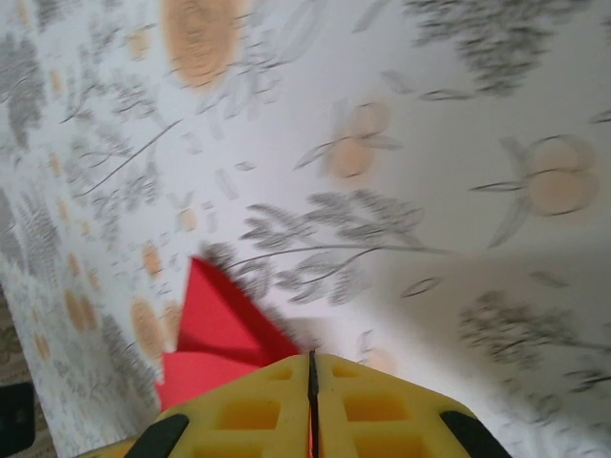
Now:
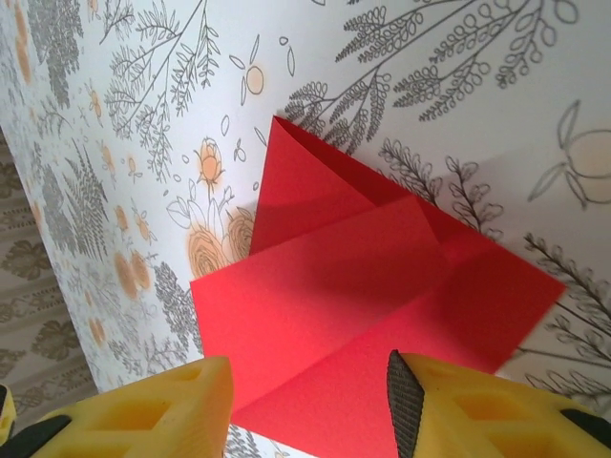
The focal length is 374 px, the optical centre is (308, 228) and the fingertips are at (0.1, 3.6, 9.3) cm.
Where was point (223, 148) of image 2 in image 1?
[163, 254]
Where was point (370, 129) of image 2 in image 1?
[260, 292]
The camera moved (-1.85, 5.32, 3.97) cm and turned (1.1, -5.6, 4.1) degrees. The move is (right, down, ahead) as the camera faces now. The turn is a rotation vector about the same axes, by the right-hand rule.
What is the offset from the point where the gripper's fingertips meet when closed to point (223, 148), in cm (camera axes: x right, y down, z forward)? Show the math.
Match in image 1: (163, 254)
Lens distortion: small
Corrected for the turn = (163, 254) rotated by (-1.1, 5.6, -4.1) degrees = (206, 269)
Disparity in y = 269 - 148 = 121 px
Pixels from centre = 269 - 228 = 41 px
Depth = (focal length * move down - pixels from centre * move ahead) / disparity = (374 * 5.32 - 41 * 3.97) / 121 = (1989.68 - 162.77) / 121 = 1826.91 / 121 = 15.1 cm
Right of the camera = (x - centre x) * depth / focal length = (223 - 308) * 15.1 / 374 = -3.4 cm
Down from the camera = (y - centre y) * depth / focal length = (148 - 228) * 15.1 / 374 = -3.2 cm
From the fingertips = (right, down, depth) - fingertips = (-3.4, -3.2, 15.1) - (0.1, 3.6, 9.3) = (-3.5, -6.8, 5.8) cm
Between the fingers? no
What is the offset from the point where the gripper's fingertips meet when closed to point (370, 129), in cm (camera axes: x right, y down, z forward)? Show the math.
Match in image 1: (260, 292)
Lens distortion: small
Corrected for the turn = (260, 292) rotated by (-1.1, 5.6, -4.1) degrees = (302, 301)
Disparity in y = 301 - 129 = 172 px
Pixels from centre = 301 - 228 = 73 px
Depth = (focal length * move down - pixels from centre * move ahead) / disparity = (374 * 5.32 - 73 * 3.97) / 172 = (1989.68 - 289.81) / 172 = 1699.87 / 172 = 9.9 cm
Right of the camera = (x - centre x) * depth / focal length = (370 - 308) * 9.9 / 374 = 1.6 cm
Down from the camera = (y - centre y) * depth / focal length = (129 - 228) * 9.9 / 374 = -2.6 cm
From the fingertips = (right, down, depth) - fingertips = (1.6, -2.6, 9.9) - (0.1, 3.6, 9.3) = (1.5, -6.2, 0.6) cm
Between the fingers? no
